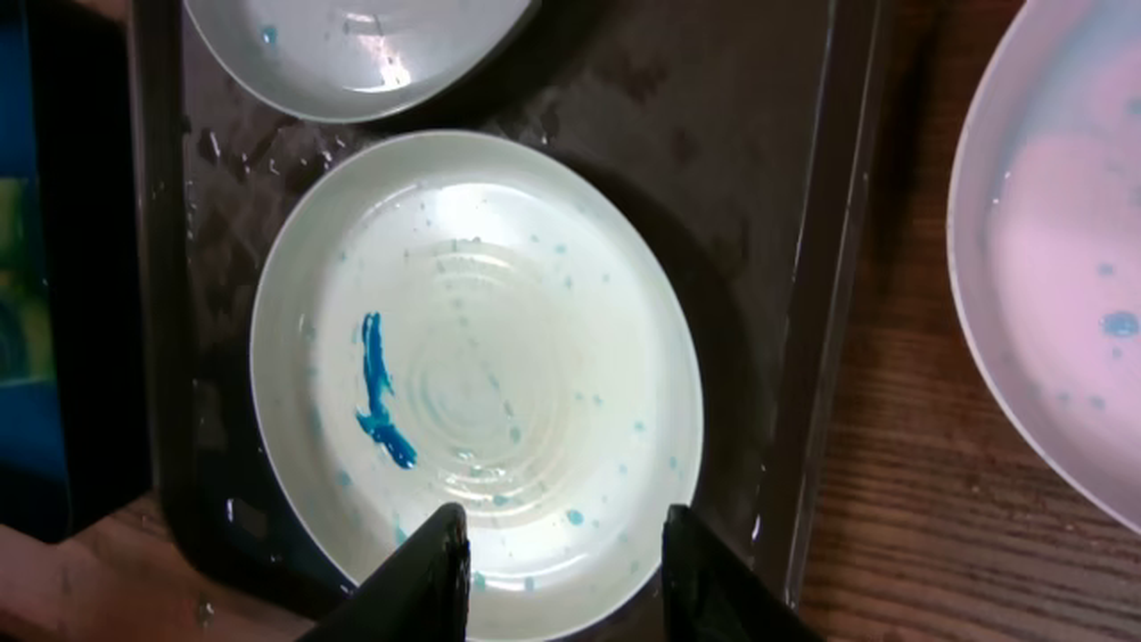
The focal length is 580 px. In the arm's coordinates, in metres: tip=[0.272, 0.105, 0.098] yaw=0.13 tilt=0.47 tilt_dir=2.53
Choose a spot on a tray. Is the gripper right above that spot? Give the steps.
Tray: at (699, 100)
Going straight down, the gripper lands at: (676, 391)
Gap right in the picture ≈ 0.004 m
Gap up in the picture ≈ 0.093 m
Picture right, in the arm's axes = (cos(yaw), sin(yaw)) = (cos(0.13), sin(0.13)) = (0.992, 0.130)
Picture up, in the arm's axes = (-sin(yaw), cos(yaw)) = (-0.130, 0.992)
Move = gap right · picture right + gap up · picture up = 0.004 · (0.992, 0.130) + 0.093 · (-0.130, 0.992) = (-0.008, 0.093) m
Goal = tip + move = (0.272, 0.105) + (-0.008, 0.093) = (0.264, 0.198) m
Length of the move = √((-0.008)² + 0.093²) = 0.093 m
Lined up (within 0.02 m)? 0.093 ≥ 0.02, so no
